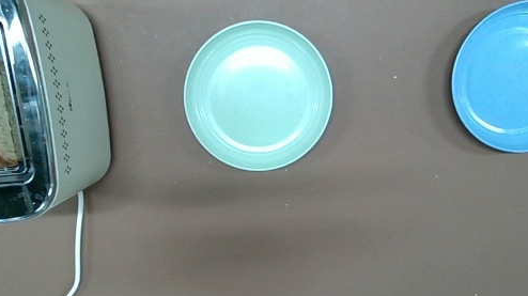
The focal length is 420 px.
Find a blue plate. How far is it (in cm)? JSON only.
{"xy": [523, 71], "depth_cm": 56.0}
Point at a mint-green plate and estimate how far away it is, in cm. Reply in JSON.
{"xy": [257, 83], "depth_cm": 56.9}
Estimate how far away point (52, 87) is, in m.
0.43
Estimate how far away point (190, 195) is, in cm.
60.7
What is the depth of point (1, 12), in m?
0.39
